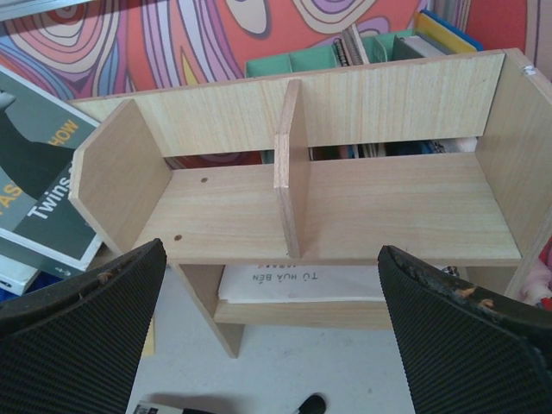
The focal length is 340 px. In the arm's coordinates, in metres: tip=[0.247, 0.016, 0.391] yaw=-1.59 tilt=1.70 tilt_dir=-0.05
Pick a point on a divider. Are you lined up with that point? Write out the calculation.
Divider: pixel (291, 164)
Where the gripper would land if lowered straight down: (308, 377)
Offset right in the image: about 0.007 m (measured parallel to the ground, though from here the point appears left of the landing spot)
Offset up in the image: about 0.129 m
Image right, in the arm's axes = (cos(yaw), sin(yaw)) = (cos(-1.59), sin(-1.59)) = (-0.019, -1.000)
Image up, in the arm's axes = (-sin(yaw), cos(yaw)) = (1.000, -0.019)
Move = offset right * image right + offset up * image up = 0.007 * (-0.019, -1.000) + 0.129 * (1.000, -0.019) = (0.129, -0.009) m
Goal = tip + move = (0.247, 0.016) + (0.129, -0.009) = (0.376, 0.007) m
Distance to move = sqrt(0.129^2 + (-0.009)^2) = 0.129 m
Lined up (within 0.02 m)? 0.129 >= 0.02, so no
